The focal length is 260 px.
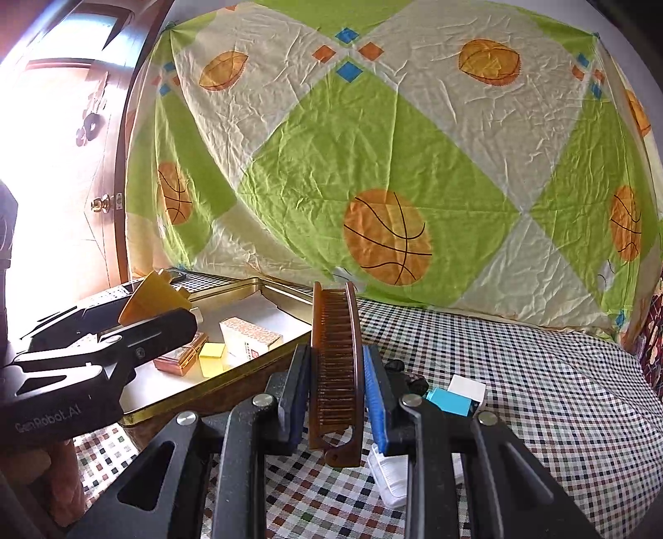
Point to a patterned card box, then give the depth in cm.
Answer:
[249,338], 25.1 cm

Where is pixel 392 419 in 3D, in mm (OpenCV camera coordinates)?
(18, 43, 72)

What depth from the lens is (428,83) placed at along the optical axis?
1.021 ft

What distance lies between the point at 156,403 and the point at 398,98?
19.84 inches

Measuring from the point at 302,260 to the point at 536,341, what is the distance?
470 mm

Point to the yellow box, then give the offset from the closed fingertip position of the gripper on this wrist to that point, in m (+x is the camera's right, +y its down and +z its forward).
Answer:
[153, 297], offset (-0.094, -0.031, -0.021)

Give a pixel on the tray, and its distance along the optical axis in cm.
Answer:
(249, 365), 20.0 cm

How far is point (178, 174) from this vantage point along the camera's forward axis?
19.36 inches

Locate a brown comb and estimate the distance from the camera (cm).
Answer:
[335,365], 11.3 cm

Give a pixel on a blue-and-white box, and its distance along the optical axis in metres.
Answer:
(456,398), 0.195 metres

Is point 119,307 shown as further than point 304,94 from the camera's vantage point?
No

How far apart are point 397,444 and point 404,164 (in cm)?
40.1

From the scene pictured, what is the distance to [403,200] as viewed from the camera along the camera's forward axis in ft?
1.270

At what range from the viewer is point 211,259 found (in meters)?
0.542

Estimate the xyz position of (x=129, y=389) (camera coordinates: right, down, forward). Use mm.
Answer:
(-212, 107, 183)

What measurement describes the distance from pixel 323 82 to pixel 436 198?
296 millimetres

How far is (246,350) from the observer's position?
0.852 feet

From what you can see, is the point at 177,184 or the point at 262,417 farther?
the point at 177,184

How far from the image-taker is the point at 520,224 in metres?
0.338

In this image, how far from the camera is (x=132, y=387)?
0.188 m

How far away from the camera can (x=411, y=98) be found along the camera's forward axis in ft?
1.079

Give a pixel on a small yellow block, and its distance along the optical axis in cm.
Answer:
(212,353), 23.4 cm

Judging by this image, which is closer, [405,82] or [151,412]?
[151,412]
